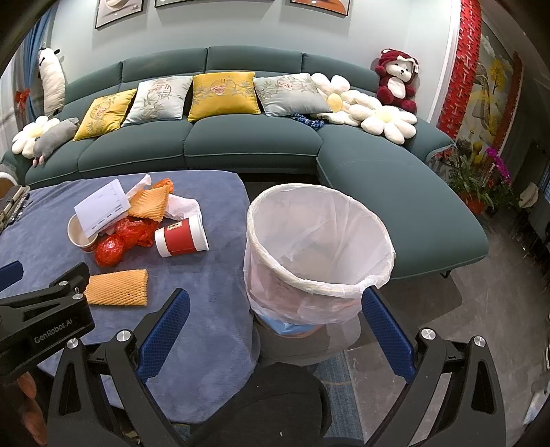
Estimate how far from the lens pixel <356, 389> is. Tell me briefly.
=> Around 22.1 in.
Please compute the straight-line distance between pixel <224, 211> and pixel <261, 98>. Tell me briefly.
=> Looks like 41.0 in.
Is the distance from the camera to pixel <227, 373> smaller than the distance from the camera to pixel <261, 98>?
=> yes
